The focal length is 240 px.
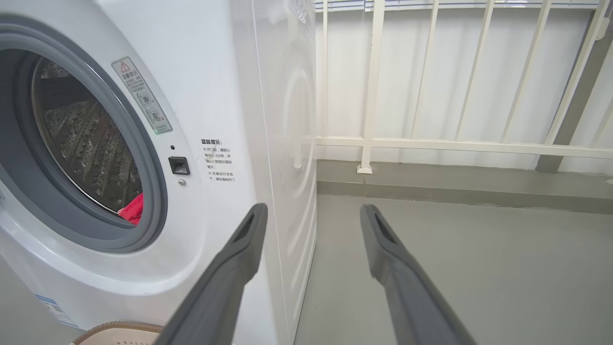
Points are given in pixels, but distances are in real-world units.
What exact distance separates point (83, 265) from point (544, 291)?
1.156 metres

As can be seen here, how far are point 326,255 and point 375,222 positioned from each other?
0.750 m

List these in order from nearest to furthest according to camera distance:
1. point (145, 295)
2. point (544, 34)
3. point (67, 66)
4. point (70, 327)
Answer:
point (67, 66) → point (145, 295) → point (70, 327) → point (544, 34)

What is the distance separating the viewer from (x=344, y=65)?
44.29 inches

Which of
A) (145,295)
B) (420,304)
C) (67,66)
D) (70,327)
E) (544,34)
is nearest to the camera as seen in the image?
(420,304)

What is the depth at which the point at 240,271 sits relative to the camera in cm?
7.7

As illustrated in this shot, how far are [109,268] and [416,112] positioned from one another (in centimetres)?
122.5

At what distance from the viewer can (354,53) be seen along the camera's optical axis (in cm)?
109.4

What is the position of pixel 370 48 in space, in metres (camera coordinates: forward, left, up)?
(1.066, -0.296, 0.660)

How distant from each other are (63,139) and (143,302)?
1.434 feet

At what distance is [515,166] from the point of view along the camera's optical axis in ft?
3.992

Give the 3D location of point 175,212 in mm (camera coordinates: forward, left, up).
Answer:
(325, 182, -29)

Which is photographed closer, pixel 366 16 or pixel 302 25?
pixel 302 25

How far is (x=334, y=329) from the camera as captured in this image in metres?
0.581

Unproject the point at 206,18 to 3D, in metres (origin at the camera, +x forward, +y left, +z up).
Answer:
(0.189, 0.082, 0.142)

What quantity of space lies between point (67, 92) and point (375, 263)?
0.700 metres

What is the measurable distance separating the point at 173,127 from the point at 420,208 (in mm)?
1048

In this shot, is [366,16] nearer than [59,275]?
No

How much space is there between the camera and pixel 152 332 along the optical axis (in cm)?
44.0

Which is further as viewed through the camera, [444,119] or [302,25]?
[444,119]

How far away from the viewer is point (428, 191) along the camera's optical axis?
3.568 ft

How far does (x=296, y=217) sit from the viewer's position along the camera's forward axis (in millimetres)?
485

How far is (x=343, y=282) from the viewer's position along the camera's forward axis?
27.93 inches
